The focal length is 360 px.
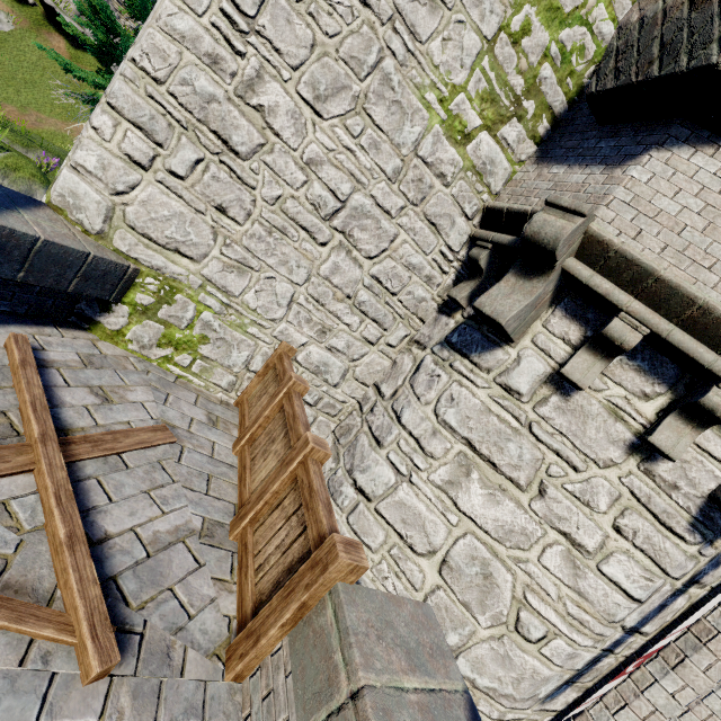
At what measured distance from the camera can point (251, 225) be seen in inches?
171

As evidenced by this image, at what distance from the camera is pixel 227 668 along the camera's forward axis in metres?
2.43

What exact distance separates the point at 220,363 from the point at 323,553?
11.2 feet

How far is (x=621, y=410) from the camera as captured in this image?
13.0ft

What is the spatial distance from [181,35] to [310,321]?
3232mm

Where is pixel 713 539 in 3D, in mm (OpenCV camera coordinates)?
(3827, 1935, 3906)

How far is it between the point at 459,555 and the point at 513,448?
148cm

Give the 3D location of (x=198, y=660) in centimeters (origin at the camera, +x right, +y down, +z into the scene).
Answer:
(-107, 198, 238)

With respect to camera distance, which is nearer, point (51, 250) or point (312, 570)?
point (312, 570)

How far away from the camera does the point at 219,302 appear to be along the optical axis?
15.2 ft

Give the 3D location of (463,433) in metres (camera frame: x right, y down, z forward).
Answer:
(1.28, 0.90, 4.47)

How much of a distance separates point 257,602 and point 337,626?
95cm

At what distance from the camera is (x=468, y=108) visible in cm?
448

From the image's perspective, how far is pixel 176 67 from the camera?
11.7 feet

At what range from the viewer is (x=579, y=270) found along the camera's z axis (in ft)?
12.5

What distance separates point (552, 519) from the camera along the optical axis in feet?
13.6

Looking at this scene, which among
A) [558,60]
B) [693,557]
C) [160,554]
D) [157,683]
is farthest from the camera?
[558,60]

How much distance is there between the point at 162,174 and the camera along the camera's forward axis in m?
3.89

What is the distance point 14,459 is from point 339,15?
4.97m

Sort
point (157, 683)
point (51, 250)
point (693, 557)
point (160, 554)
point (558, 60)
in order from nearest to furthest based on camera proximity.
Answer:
1. point (157, 683)
2. point (160, 554)
3. point (51, 250)
4. point (693, 557)
5. point (558, 60)

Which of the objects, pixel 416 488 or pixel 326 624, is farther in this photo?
pixel 416 488

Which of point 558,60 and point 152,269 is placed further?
point 558,60

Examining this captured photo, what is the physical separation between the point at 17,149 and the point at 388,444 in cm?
1877
